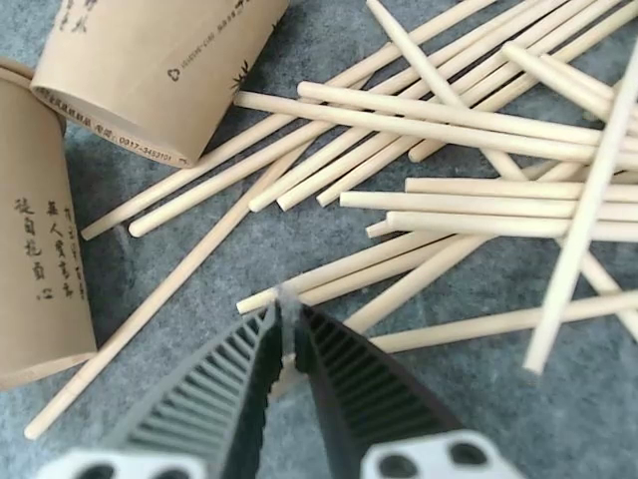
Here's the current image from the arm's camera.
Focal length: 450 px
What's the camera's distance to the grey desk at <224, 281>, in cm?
around 16.3 centimetres
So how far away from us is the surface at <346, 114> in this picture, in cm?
around 16.6 centimetres
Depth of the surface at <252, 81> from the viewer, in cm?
around 18.4 centimetres
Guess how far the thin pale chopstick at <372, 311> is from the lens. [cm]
around 14.9 centimetres
